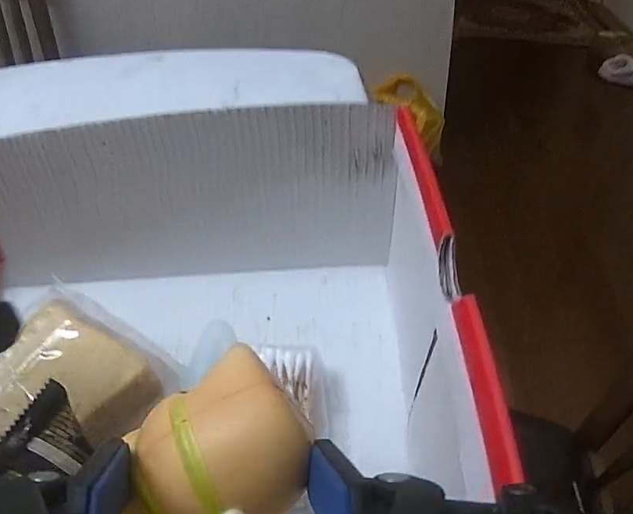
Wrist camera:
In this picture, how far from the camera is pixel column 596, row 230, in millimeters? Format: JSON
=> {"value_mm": 1467}
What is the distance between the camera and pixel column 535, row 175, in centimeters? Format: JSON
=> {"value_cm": 162.3}
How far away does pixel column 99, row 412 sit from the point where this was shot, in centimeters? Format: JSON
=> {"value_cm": 24.6}
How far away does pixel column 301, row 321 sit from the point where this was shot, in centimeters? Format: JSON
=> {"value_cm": 31.0}
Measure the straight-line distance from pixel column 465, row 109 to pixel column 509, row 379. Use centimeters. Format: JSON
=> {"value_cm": 101.6}
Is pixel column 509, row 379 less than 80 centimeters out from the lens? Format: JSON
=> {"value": false}
